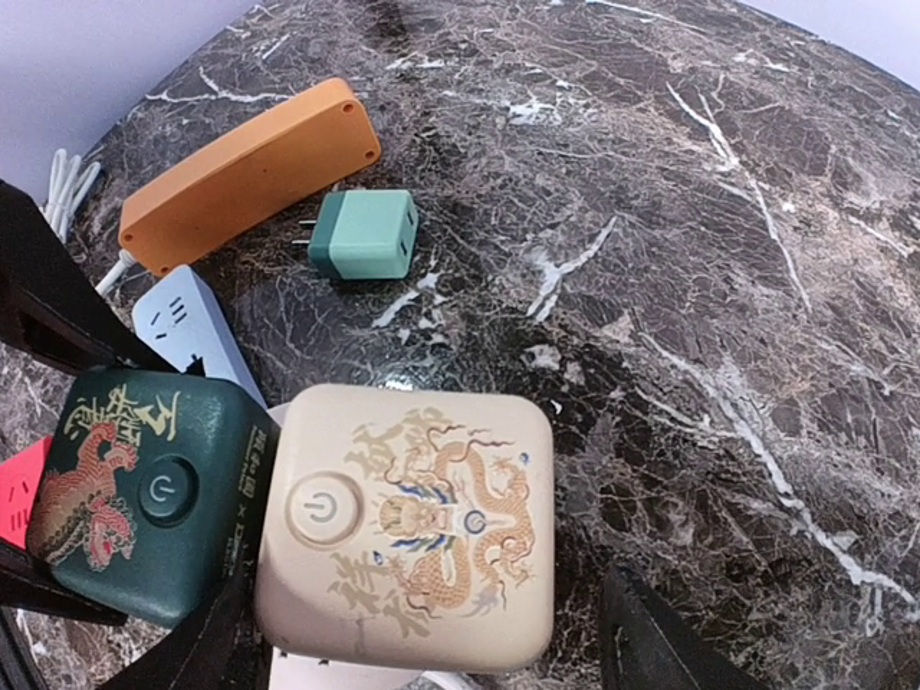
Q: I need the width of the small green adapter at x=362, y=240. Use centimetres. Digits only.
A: 5.0
